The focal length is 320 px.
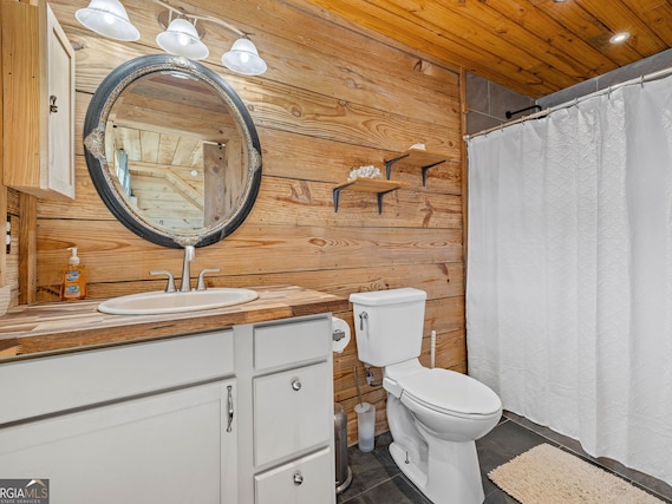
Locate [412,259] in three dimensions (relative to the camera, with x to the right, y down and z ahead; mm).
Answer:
(481, 44, 1997)

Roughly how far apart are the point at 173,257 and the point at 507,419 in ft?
6.84

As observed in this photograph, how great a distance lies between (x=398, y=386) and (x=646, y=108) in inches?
66.8

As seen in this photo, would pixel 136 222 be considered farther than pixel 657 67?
No

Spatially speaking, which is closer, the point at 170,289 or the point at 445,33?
the point at 170,289

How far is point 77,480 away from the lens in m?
0.78

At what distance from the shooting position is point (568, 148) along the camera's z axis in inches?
66.2

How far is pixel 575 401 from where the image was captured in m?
1.66

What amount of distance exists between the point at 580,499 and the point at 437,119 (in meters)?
2.11

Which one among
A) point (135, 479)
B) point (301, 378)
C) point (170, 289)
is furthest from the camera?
point (170, 289)

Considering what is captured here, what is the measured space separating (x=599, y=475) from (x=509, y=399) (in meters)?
0.55

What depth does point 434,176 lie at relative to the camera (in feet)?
6.89

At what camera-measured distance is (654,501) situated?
1.29m

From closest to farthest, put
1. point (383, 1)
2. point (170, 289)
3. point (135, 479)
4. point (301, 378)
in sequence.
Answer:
point (135, 479) < point (301, 378) < point (170, 289) < point (383, 1)

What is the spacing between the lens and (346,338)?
1.38m

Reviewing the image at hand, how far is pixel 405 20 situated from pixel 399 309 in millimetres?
1546

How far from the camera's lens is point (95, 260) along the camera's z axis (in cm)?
123

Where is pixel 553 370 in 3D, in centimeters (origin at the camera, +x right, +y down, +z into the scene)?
(121, 66, 175)

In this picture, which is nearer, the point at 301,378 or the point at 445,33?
the point at 301,378

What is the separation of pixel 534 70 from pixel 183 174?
2318 mm

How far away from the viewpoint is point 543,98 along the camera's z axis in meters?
2.55

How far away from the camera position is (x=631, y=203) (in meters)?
1.45

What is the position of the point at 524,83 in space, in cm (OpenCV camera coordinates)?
(140, -125, 233)
